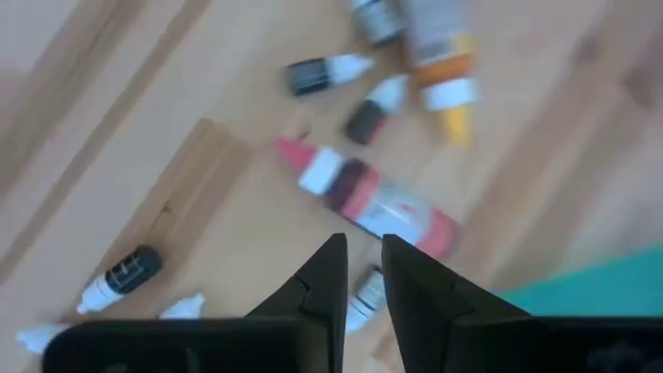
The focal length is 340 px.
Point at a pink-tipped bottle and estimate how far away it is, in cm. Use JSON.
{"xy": [359, 195], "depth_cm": 18.0}
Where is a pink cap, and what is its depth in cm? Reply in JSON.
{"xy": [297, 153], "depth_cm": 20.7}
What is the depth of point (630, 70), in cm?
24.2
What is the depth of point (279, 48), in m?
0.203
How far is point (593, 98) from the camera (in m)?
0.239
